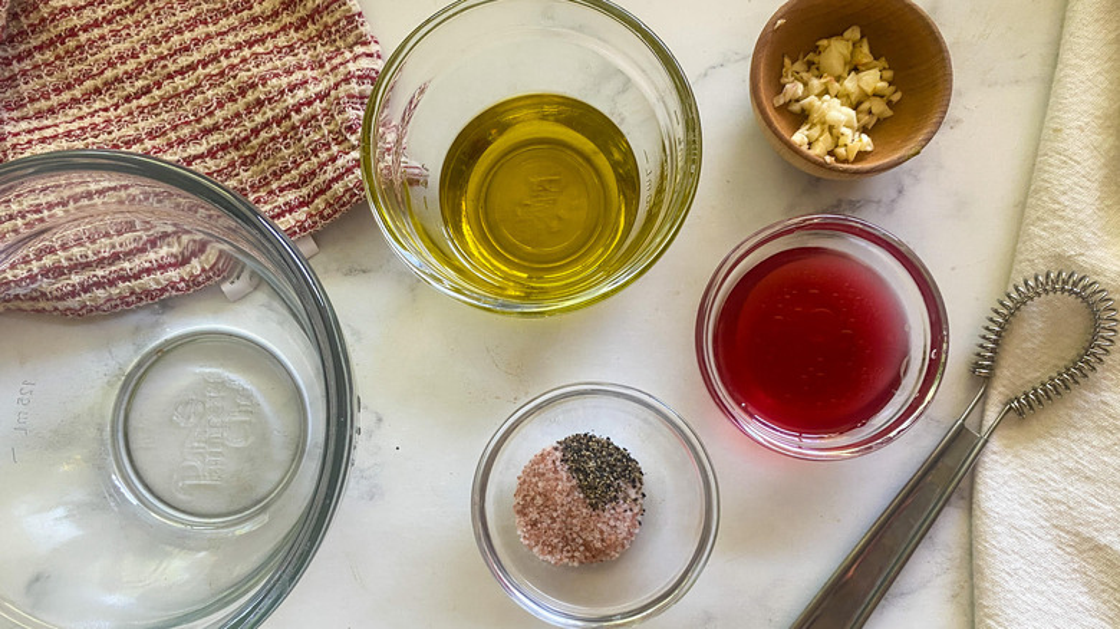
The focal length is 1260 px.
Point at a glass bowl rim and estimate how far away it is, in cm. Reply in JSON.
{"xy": [931, 333], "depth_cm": 40.4}
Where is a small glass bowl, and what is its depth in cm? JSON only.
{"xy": [892, 277], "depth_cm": 41.0}
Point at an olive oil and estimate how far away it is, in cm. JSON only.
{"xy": [539, 193], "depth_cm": 40.7}
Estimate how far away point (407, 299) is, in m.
0.412
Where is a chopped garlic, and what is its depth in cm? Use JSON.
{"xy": [837, 95], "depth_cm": 40.3}
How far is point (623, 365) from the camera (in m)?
0.411
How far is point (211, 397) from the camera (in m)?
0.399
